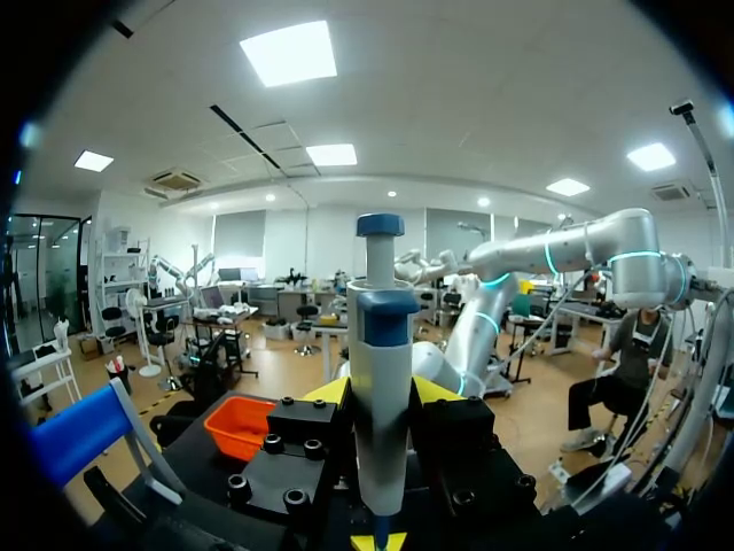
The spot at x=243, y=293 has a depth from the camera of 4.8 metres.
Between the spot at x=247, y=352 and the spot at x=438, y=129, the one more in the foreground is the spot at x=438, y=129.
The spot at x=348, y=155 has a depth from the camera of 2.8 metres.
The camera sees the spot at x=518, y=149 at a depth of 2.2 metres.
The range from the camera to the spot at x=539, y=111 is 1.4 metres.
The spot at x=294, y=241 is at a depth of 4.9 metres.
